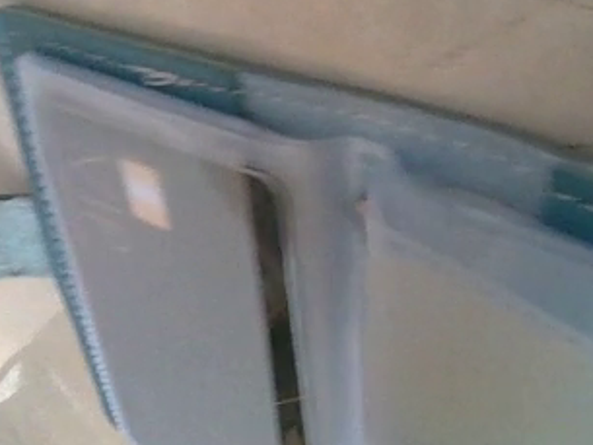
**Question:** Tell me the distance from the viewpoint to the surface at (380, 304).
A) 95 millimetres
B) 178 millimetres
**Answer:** A

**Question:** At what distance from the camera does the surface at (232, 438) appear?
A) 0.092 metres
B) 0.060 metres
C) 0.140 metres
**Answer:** C

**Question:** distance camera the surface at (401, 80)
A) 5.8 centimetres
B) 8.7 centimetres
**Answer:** B

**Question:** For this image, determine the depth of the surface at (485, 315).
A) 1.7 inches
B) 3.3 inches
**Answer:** B

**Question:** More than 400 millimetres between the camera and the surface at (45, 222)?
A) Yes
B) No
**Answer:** B

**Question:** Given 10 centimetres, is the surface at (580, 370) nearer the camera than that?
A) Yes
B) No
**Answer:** A

